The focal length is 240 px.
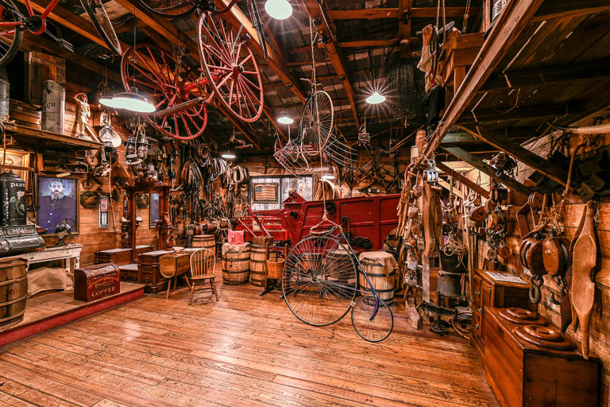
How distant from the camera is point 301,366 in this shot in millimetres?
2611

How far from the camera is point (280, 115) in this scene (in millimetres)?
7824

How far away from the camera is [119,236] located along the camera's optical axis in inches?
228

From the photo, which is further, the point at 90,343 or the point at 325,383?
the point at 90,343

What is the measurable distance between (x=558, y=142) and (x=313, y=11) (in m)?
3.53

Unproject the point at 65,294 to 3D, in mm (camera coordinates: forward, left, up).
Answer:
(4203, 4249, -1614)

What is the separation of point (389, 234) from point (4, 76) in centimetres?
711

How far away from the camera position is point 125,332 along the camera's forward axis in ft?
10.9

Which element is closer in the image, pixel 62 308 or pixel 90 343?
pixel 90 343

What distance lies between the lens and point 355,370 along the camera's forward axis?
254 centimetres

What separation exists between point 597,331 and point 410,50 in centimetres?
517

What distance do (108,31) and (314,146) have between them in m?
3.31

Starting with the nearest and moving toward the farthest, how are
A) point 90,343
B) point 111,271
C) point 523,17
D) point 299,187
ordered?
point 523,17
point 90,343
point 111,271
point 299,187

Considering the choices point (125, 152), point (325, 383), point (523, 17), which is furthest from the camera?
point (125, 152)

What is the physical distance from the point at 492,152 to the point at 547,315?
6.53 feet

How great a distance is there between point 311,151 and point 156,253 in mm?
3881

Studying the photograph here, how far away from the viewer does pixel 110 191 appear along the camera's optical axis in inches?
218

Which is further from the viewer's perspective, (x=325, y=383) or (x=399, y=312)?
(x=399, y=312)

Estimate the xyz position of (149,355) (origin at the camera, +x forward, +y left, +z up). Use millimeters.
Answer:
(2779, 1822, -1785)

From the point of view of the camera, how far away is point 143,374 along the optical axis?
96.8 inches

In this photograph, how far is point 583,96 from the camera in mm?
1813

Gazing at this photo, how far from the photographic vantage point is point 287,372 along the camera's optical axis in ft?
8.23

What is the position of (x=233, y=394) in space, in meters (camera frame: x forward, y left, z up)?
(2.21, 0.66, -1.78)
